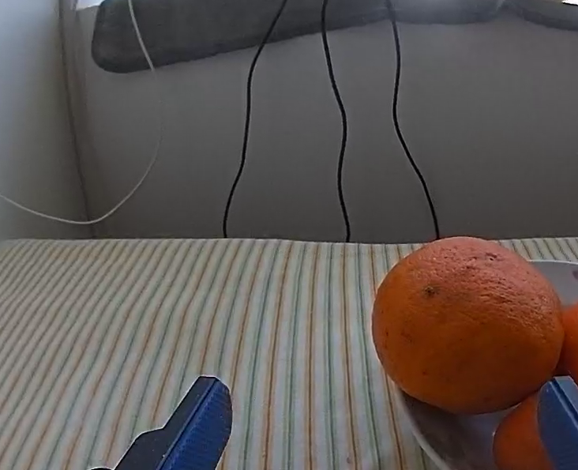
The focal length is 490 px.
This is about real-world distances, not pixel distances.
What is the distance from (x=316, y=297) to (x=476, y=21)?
0.320 metres

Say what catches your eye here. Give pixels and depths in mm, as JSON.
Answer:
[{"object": "biggest orange", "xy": [466, 325], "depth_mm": 144}, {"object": "striped cloth", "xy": [79, 361], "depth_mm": 250}]

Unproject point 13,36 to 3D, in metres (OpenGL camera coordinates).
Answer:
(-0.282, 0.192, -0.398)

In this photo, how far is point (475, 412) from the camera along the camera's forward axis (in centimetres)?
14.8

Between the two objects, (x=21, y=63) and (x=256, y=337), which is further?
(x=21, y=63)

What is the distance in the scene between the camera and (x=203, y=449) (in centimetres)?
9.5

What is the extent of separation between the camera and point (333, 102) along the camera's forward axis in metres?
0.458

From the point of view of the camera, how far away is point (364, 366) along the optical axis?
9.29 inches

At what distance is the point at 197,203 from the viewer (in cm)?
52.1

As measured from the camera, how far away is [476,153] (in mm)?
475

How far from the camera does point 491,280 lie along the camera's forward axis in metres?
0.150

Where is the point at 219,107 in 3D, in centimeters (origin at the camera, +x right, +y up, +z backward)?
(-7.3, 12.7, -47.7)

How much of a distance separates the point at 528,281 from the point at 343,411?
0.341 feet

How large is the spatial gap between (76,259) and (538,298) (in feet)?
1.060

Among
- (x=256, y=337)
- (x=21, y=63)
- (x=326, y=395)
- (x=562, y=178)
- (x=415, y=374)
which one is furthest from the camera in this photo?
(x=562, y=178)

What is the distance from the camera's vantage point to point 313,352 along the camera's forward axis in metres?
0.249

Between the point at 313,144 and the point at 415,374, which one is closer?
the point at 415,374

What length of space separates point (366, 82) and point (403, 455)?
0.357 meters
